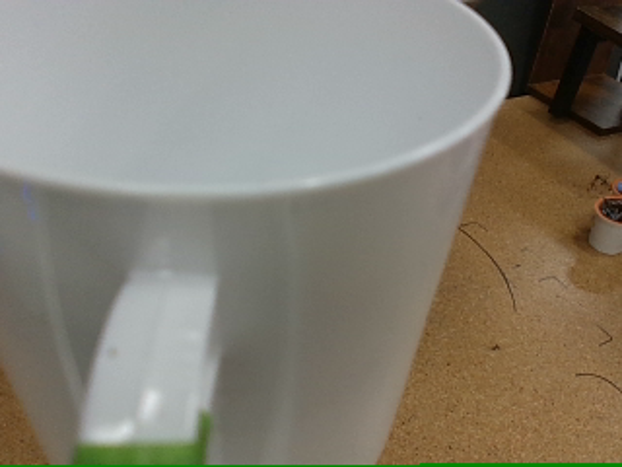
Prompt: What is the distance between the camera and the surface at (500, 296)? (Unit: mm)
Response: Depth: 543 mm.

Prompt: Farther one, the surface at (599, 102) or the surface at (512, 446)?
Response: The farther one is the surface at (599, 102).

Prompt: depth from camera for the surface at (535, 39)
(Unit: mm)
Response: It's roughly 887 mm from the lens.

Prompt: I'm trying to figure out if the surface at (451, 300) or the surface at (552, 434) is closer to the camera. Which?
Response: It looks like the surface at (552, 434) is nearer.

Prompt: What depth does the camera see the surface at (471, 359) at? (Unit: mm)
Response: About 480 mm from the camera.

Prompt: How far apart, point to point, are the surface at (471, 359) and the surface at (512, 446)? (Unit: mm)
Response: 79 mm or so.

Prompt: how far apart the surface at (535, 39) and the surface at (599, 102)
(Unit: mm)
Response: Around 134 mm.

